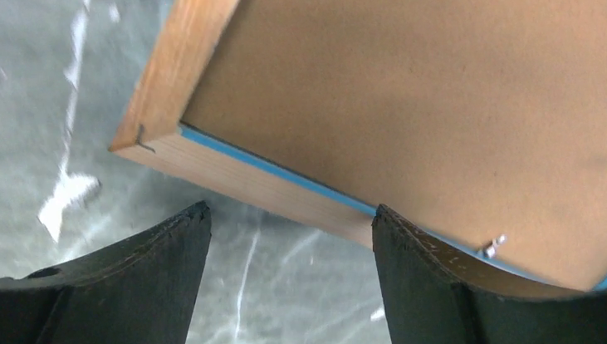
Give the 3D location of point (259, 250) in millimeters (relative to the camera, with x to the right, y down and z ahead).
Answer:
(-21, 37, 171)

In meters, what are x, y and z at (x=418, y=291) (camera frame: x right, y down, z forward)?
(0.029, 0.030, 0.089)

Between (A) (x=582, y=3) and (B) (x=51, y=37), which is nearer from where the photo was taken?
(B) (x=51, y=37)

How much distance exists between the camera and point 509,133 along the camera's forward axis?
16.5 cm

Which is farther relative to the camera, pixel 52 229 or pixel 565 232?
pixel 565 232

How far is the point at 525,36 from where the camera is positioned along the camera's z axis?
0.472ft

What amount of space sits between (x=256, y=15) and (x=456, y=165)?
0.365 ft

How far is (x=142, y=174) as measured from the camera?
0.14m

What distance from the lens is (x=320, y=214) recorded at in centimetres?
15.7

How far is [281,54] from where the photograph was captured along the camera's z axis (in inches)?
4.74

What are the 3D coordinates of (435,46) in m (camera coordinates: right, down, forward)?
(0.050, -0.048, 0.134)

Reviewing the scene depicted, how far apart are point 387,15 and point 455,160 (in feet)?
0.25

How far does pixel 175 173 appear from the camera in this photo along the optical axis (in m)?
0.12

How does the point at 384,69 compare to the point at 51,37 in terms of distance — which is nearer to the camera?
the point at 51,37

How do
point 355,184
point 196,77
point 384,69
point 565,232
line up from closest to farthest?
1. point 196,77
2. point 384,69
3. point 355,184
4. point 565,232

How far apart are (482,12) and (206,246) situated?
14.1 centimetres

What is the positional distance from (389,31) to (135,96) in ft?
0.29

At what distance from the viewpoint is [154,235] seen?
0.10m

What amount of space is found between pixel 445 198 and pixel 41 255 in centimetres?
17.7

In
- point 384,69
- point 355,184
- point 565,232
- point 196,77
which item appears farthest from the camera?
point 565,232

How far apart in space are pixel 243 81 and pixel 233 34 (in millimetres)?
15

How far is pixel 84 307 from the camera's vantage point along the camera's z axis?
66 mm

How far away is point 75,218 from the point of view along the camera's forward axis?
139 millimetres
